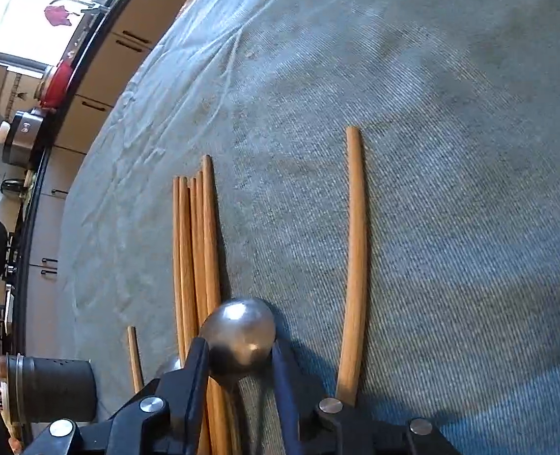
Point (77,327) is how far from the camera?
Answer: It's about 0.311 meters away.
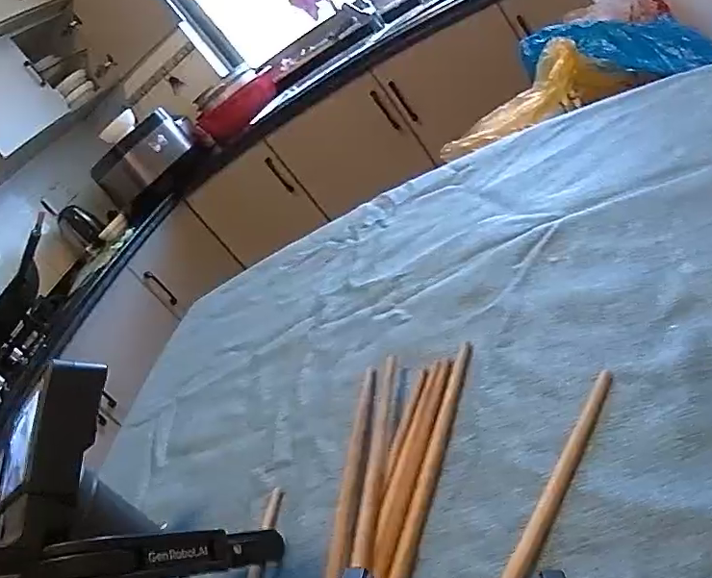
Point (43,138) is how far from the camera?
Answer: It's about 1.886 meters away.
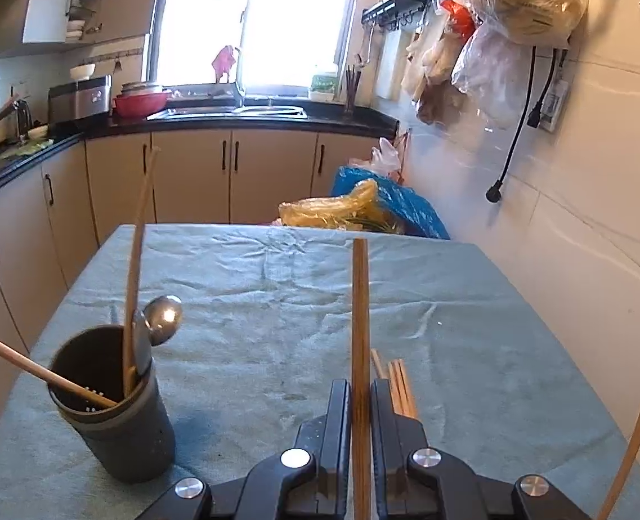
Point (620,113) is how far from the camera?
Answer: It's about 0.370 meters away.
